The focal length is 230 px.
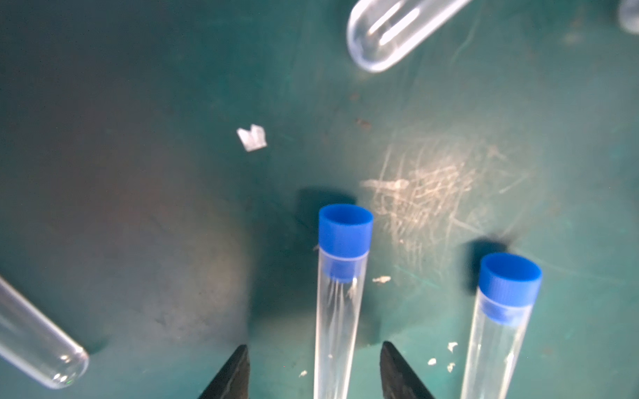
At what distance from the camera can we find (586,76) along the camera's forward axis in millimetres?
63

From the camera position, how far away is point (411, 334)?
10.0 centimetres

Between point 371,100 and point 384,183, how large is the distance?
23mm

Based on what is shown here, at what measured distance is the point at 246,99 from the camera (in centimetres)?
6.3

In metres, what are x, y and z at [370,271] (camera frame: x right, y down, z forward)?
(0.019, 0.025, 0.086)

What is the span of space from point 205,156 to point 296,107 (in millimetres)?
30

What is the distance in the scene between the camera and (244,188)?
72 millimetres

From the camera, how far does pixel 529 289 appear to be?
0.074m

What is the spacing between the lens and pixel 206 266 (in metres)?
0.084

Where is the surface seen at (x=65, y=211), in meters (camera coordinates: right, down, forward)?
(-0.082, 0.004, 0.074)

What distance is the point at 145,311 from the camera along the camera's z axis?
3.59 inches

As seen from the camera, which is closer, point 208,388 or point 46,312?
point 208,388

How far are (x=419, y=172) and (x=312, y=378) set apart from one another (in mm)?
103

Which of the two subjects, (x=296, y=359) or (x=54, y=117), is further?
(x=296, y=359)

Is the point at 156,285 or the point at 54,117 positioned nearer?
the point at 54,117

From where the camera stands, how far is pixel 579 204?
3.04 inches

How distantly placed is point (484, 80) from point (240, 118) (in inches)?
2.57

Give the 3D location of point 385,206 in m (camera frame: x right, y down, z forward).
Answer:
(0.021, 0.002, 0.076)

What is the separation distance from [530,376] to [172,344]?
169mm

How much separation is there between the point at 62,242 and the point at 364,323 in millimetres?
114

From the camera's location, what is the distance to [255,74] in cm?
6.1
